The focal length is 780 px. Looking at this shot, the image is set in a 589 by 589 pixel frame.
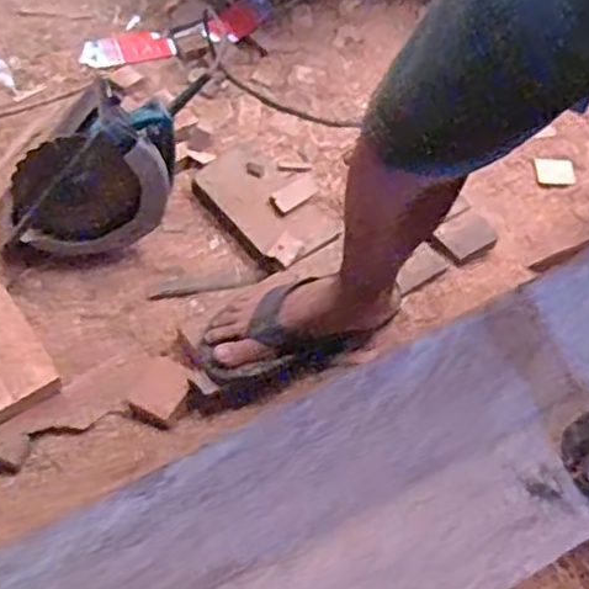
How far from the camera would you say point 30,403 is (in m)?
0.99

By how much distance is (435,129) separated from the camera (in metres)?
0.58

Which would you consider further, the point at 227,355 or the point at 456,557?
the point at 227,355

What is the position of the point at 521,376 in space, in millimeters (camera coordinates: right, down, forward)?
(74, 26, 268)

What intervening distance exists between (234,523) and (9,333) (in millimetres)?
837

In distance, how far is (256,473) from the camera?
0.24m

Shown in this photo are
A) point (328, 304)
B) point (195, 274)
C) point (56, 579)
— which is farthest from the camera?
point (195, 274)

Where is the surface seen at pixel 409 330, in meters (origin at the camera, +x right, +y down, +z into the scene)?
(0.154, 0.047, 1.079)

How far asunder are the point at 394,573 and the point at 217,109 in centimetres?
115.4

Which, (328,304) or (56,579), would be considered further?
(328,304)

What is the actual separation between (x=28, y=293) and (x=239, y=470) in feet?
2.98

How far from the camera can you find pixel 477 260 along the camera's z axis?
1.19 meters

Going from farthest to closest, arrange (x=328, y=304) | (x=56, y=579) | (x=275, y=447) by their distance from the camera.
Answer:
(x=328, y=304) → (x=275, y=447) → (x=56, y=579)

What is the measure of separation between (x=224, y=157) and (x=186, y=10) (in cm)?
35.5

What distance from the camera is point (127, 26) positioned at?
53.93 inches

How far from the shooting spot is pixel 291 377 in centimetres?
102.6

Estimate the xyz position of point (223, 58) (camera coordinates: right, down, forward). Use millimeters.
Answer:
(-125, -420, 1347)

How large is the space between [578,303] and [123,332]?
86.0cm

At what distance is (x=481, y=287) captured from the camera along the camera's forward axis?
3.714 ft

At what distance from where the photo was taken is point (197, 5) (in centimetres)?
139.0

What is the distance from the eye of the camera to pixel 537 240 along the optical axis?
1.35 m

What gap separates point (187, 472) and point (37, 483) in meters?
0.79
